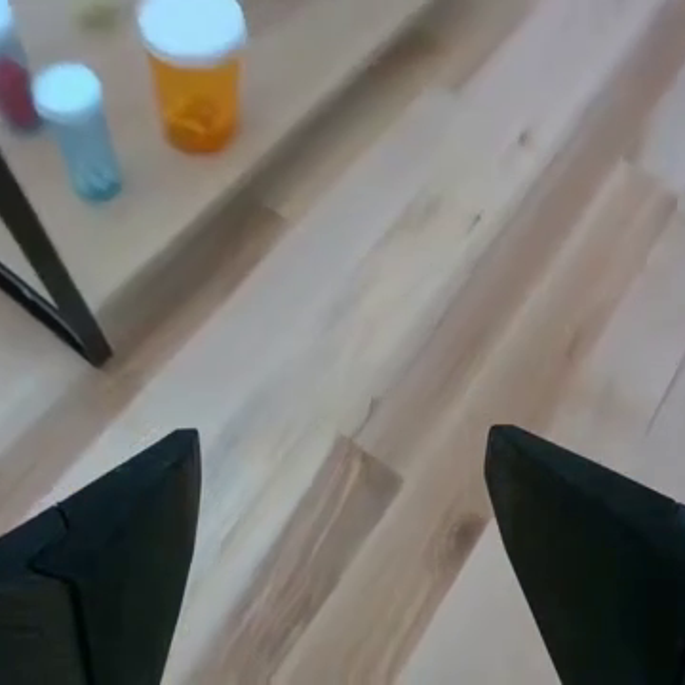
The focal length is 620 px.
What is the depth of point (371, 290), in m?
0.35
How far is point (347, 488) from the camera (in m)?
0.30
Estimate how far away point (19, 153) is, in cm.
30.9
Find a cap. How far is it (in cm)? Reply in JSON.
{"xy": [202, 39], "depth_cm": 25.9}
